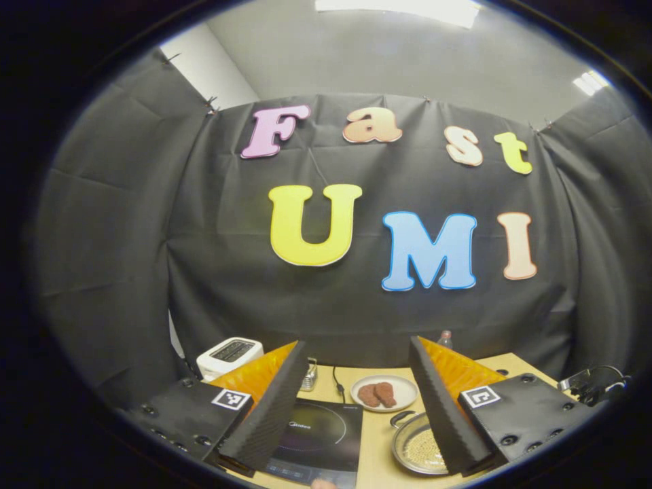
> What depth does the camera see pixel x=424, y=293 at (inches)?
26.3 inches.
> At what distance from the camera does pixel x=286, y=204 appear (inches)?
30.6 inches.
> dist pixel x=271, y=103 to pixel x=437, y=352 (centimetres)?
130.3 centimetres.
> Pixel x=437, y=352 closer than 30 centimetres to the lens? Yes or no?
Yes.
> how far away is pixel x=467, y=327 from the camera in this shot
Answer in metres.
0.622 metres.
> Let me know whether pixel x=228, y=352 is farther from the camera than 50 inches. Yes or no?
No.
